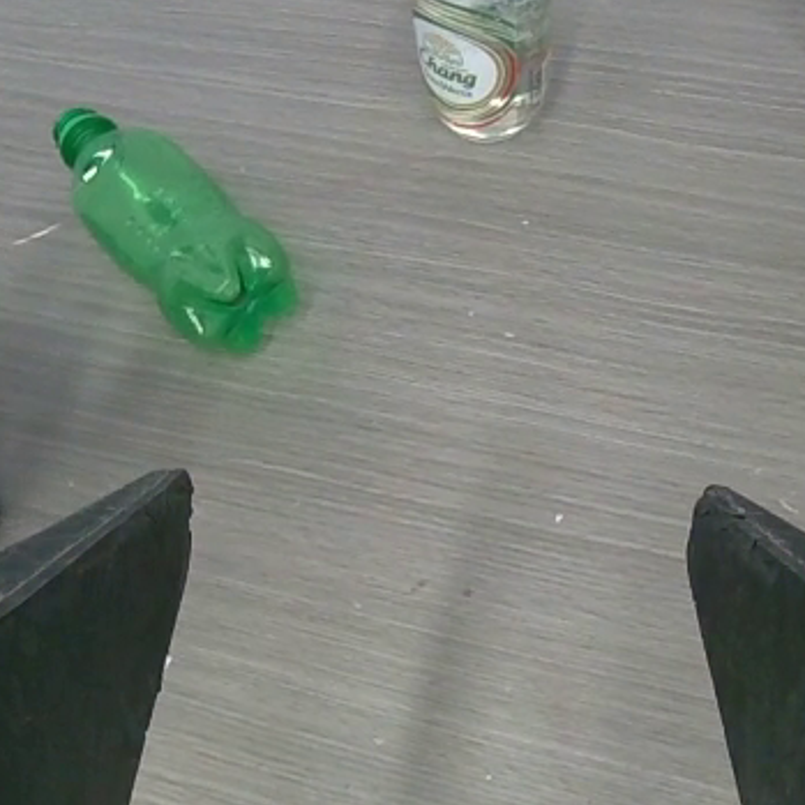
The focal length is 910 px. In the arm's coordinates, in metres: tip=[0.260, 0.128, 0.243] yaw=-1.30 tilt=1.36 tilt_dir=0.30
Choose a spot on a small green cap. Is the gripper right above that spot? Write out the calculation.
Small green cap: at (81, 123)
Where the gripper would land: (506, 711)
Error right in the picture ≈ -0.201 m
Error up in the picture ≈ 0.267 m
Picture right, in the arm's axes = (cos(yaw), sin(yaw)) = (cos(-1.30), sin(-1.30)) = (0.267, -0.964)
Picture up, in the arm's axes = (-sin(yaw), cos(yaw)) = (0.964, 0.267)
Move = error right · picture right + error up · picture up = -0.201 · (0.267, -0.964) + 0.267 · (0.964, 0.267) = (0.204, 0.265) m
Goal = tip + move = (0.260, 0.128) + (0.204, 0.265) = (0.464, 0.393) m
Length of the move = √(0.204² + 0.265²) = 0.334 m
Lined up (within 0.02 m)? 0.334 ≥ 0.02, so no
